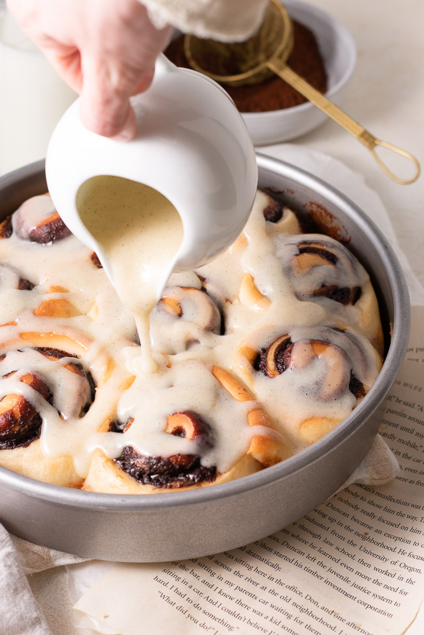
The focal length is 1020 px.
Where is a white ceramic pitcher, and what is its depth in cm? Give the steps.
Pixel: (166, 161)
Opposite edges: (48, 152), (256, 168)
Size in pixels = sqrt((256 - 48)^2 + (168 - 152)^2) = 209 px
Actual size: about 8.8 cm
Depth = focal length * actual size / size in pixels = 1020 * 8.8 / 209 = 42.9 cm
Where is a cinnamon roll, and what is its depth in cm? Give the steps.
Pixel: (186, 435)
Opposite edges: (93, 459), (264, 414)
Size in pixels = sqrt((264 - 93)^2 + (459 - 414)^2) = 177 px
Actual size: about 8.5 cm
Depth = focal length * actual size / size in pixels = 1020 * 8.5 / 177 = 49.0 cm
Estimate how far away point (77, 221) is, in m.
0.461
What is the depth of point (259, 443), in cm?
48.7
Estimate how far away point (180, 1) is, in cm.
34.6
